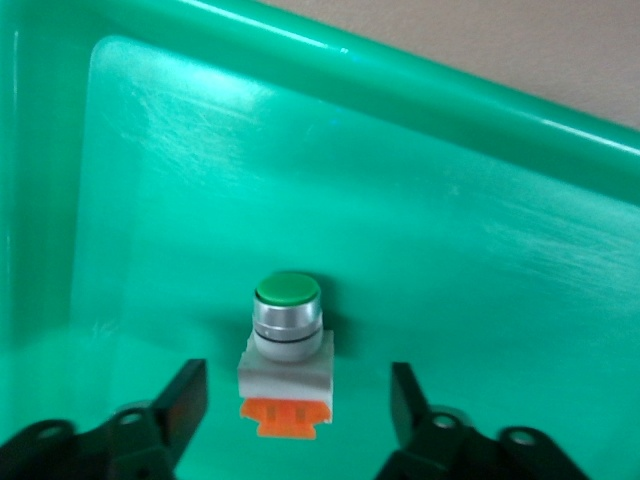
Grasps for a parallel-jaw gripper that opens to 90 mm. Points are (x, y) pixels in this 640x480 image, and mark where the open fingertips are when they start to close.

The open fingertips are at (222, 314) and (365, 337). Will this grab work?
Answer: Yes

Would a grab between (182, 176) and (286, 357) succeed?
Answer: No

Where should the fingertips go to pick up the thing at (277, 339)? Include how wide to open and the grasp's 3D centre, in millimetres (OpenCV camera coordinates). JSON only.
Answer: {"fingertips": [[223, 335], [360, 348]], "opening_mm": 60, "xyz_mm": [-14, 43, 170]}

